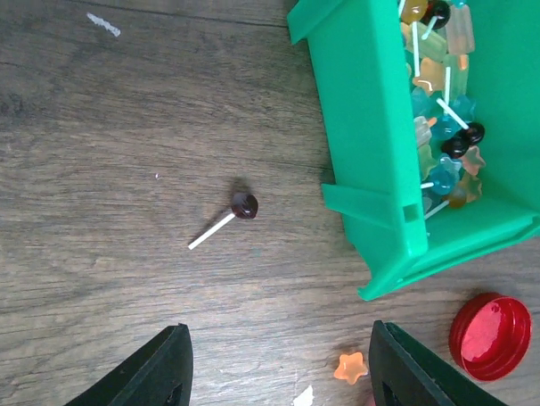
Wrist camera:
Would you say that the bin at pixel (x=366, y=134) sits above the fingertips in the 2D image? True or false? True.
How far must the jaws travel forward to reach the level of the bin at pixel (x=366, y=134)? 7.4 centimetres.
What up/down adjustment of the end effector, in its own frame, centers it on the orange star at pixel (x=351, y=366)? Down by 11.0 centimetres.
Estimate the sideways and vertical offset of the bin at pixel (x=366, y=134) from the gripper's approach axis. Right by 3.5 centimetres, then up by 4.2 centimetres.
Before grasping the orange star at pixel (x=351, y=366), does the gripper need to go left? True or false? False.
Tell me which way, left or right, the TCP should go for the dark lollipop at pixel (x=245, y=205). Left.
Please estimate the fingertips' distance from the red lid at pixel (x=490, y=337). 23.8 centimetres.
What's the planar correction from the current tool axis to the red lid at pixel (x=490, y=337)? Right by 16.0 centimetres, then down by 12.2 centimetres.
